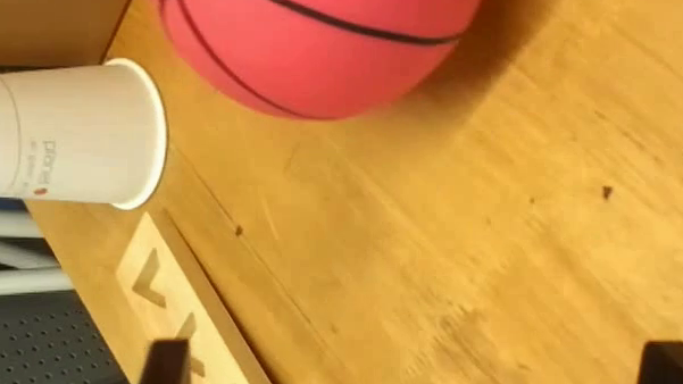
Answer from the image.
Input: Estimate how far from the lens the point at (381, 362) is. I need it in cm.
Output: The point at (381, 362) lies at roughly 36.4 centimeters from the camera.
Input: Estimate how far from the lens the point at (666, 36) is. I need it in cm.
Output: The point at (666, 36) lies at roughly 27.7 centimeters from the camera.
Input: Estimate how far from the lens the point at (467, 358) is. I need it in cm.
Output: The point at (467, 358) lies at roughly 33.3 centimeters from the camera.
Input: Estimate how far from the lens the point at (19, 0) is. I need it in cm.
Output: The point at (19, 0) lies at roughly 43.1 centimeters from the camera.
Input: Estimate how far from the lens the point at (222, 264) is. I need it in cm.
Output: The point at (222, 264) lies at roughly 43.7 centimeters from the camera.
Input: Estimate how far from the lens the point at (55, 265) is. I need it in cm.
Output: The point at (55, 265) lies at roughly 121.5 centimeters from the camera.
